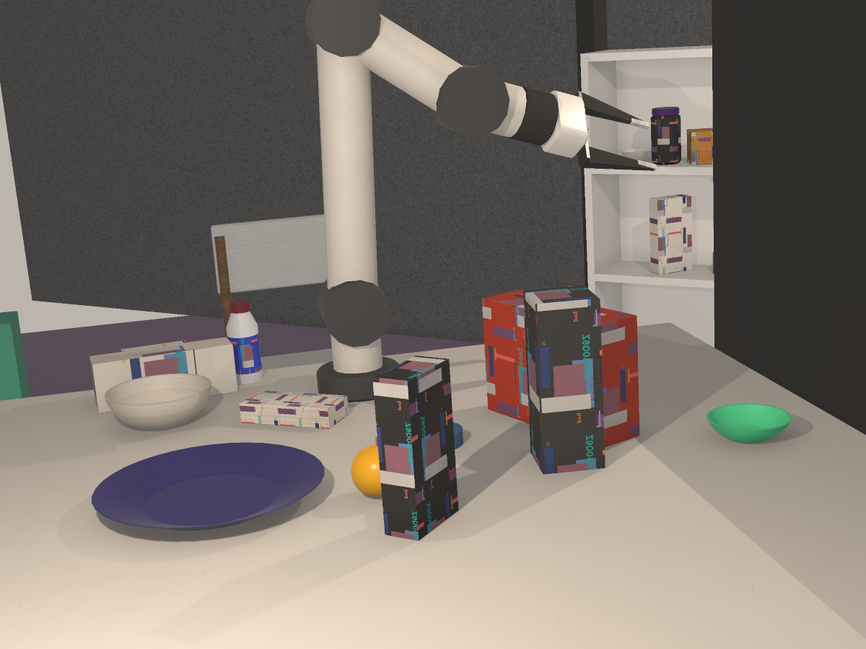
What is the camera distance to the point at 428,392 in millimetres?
1233

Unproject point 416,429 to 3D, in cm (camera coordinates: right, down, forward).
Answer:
(-1.6, 10.4, 121.8)

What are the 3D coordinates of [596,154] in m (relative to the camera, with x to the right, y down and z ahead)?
(0.224, -0.233, 1.686)

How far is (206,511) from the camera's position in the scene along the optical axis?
1.338 metres

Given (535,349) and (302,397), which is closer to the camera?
(535,349)

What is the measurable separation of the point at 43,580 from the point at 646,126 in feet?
3.396

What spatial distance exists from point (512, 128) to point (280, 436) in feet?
1.678

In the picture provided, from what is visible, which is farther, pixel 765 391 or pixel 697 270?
pixel 697 270

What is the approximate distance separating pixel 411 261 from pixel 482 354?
3.475 meters

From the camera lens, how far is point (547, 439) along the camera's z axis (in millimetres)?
1383

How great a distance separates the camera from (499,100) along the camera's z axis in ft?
5.257

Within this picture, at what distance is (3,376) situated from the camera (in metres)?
4.431

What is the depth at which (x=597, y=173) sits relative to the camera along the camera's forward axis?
9.141 ft

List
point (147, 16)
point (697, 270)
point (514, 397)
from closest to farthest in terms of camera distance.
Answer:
point (514, 397) → point (697, 270) → point (147, 16)

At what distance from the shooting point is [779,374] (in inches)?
72.10

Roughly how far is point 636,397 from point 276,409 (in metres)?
0.472

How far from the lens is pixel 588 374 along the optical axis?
1.370m
